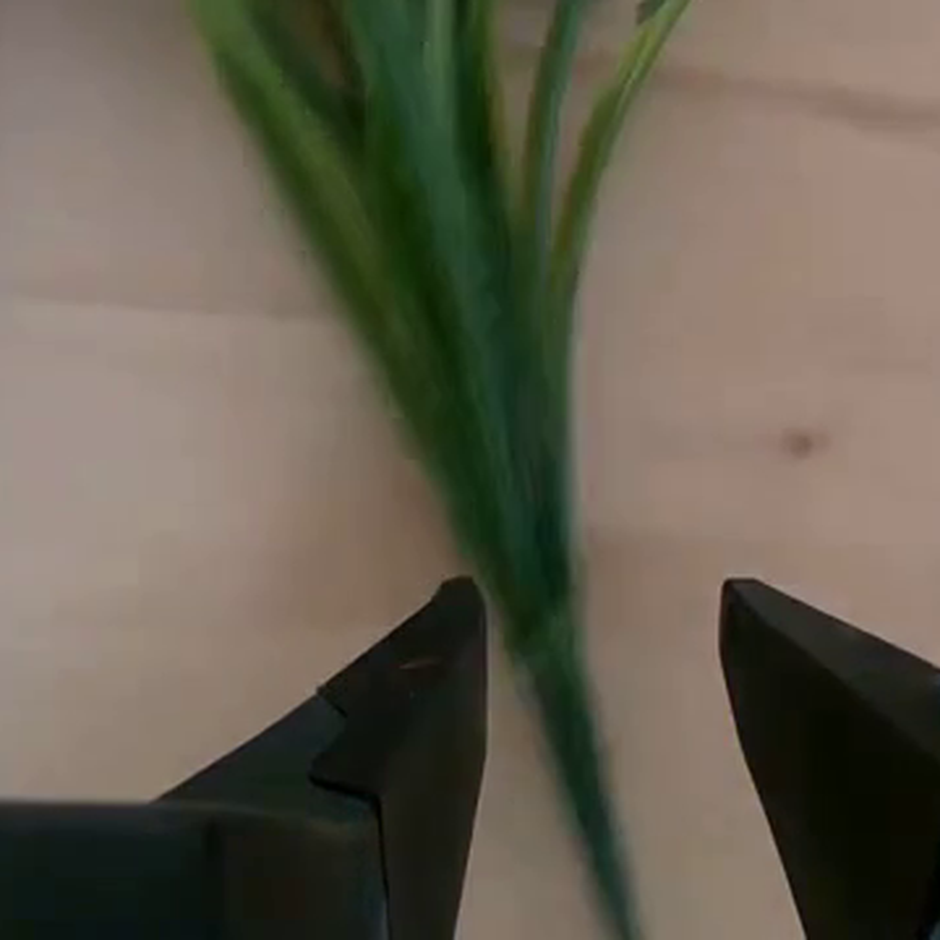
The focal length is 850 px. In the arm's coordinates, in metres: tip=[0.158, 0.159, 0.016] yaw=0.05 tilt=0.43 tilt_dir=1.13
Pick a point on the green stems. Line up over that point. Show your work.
Green stems: pixel (460, 392)
Going straight down, the gripper lands at: (555, 605)
Gap right in the picture: about -0.015 m
Gap up in the picture: about 0.033 m
Picture right, in the arm's axes = (cos(yaw), sin(yaw)) = (cos(0.05), sin(0.05)) = (0.999, 0.050)
Picture up, in the arm's axes = (-sin(yaw), cos(yaw)) = (-0.050, 0.999)
Move = gap right * picture right + gap up * picture up = -0.015 * (0.999, 0.050) + 0.033 * (-0.050, 0.999) = (-0.017, 0.032) m
Target = tip + move = (0.158, 0.159) + (-0.017, 0.032) = (0.141, 0.191) m
Distance to move = sqrt((-0.017)^2 + 0.032^2) = 0.036 m
Lined up already (within 0.02 m)? 0.036 >= 0.02, so no
